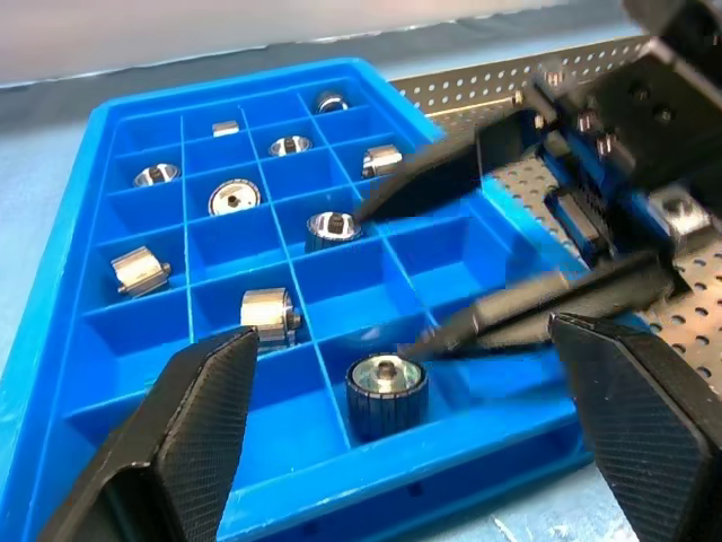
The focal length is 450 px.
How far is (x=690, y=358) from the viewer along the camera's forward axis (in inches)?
8.42

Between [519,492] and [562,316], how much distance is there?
0.104m

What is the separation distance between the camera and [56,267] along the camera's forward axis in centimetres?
20.6

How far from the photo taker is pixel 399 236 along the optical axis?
238 millimetres

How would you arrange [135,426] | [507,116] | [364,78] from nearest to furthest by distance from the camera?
[135,426] → [507,116] → [364,78]

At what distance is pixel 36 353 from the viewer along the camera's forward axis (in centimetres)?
16.7

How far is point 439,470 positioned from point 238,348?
0.076m

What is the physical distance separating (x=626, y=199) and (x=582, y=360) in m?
0.066

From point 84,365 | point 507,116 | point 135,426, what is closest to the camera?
point 135,426

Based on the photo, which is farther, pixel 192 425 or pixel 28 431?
pixel 28 431

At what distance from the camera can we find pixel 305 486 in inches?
5.02

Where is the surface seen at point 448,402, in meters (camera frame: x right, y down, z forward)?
(0.039, 0.057, 0.198)

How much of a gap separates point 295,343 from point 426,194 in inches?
3.99

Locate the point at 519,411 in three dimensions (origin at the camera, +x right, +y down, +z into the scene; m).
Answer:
(0.049, 0.042, 0.135)

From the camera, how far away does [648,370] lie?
0.236 ft

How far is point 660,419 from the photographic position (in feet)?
0.220

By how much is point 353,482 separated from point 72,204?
0.727 feet

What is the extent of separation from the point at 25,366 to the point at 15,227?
0.217 metres

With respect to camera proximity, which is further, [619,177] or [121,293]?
[121,293]

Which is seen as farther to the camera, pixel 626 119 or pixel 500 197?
pixel 500 197

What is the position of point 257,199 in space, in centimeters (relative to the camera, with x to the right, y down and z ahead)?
(-6.6, -4.9, 28.3)

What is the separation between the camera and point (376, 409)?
0.172m

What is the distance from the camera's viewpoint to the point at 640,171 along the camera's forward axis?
11.8 centimetres
